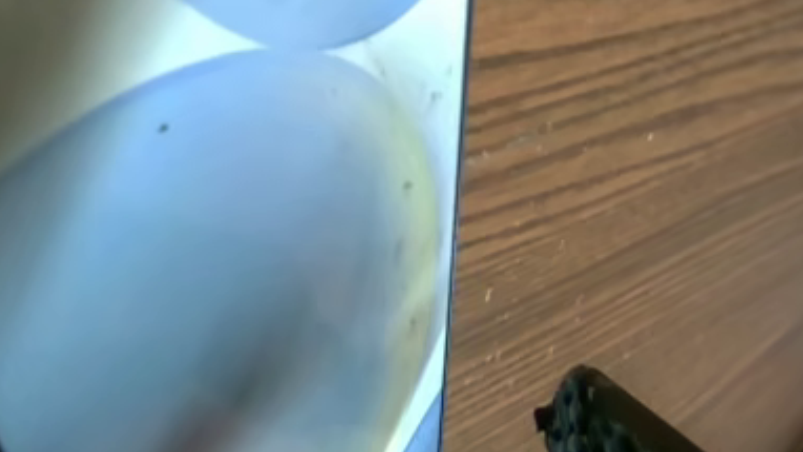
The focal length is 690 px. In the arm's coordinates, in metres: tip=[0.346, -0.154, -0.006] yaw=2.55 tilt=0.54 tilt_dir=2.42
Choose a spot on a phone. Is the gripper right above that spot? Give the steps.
Phone: pixel (114, 30)
Going straight down, the gripper lands at: (297, 387)
Error right in the image: about -0.019 m
Error up in the image: about 0.057 m
Image right, in the arm's axes = (cos(yaw), sin(yaw)) = (cos(2.55), sin(2.55)) = (-0.830, 0.558)
Image up, in the arm's axes = (-sin(yaw), cos(yaw)) = (-0.558, -0.830)
Move = error right * image right + error up * image up = -0.019 * (-0.830, 0.558) + 0.057 * (-0.558, -0.830) = (-0.016, -0.058) m
New position = tip + move = (0.346, -0.154) + (-0.016, -0.058) = (0.330, -0.212) m
Length of the move = sqrt((-0.016)^2 + (-0.058)^2) = 0.060 m
Lined up (within 0.02 m)? 0.060 >= 0.02, so no
